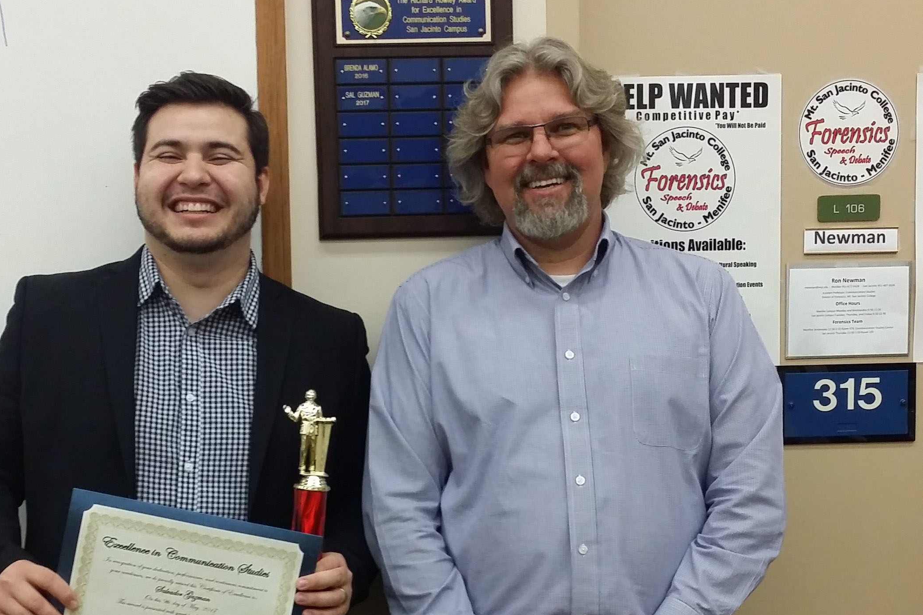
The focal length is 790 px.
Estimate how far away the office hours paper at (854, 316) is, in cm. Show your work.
Edges: (786, 310), (909, 310)
Physical size ≈ 23.8 cm
Apparent size = 909 − 786 = 123 px
Depth = focal length × physical size ÷ apparent size = 790 × 23.8 ÷ 123 = 152.9 cm
